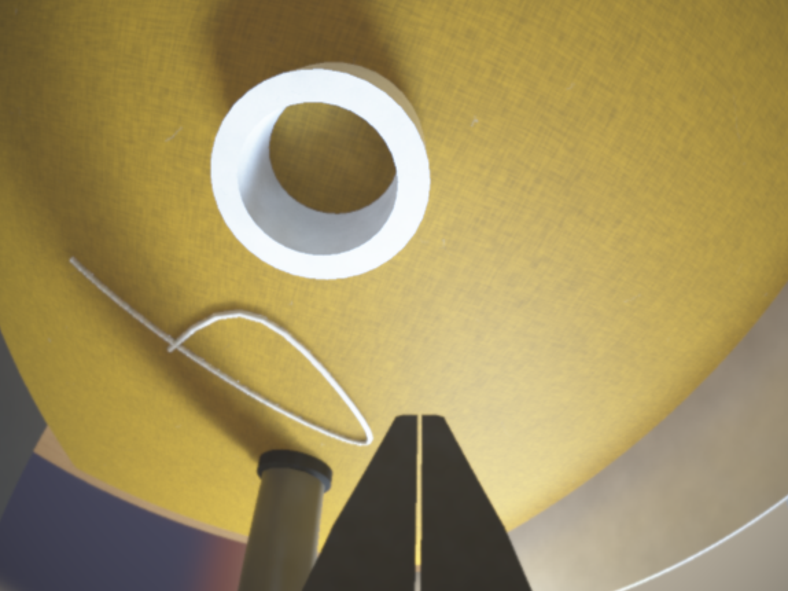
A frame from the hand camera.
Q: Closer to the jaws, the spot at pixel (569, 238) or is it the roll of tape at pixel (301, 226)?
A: the roll of tape
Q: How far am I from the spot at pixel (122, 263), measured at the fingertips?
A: about 10.5 in
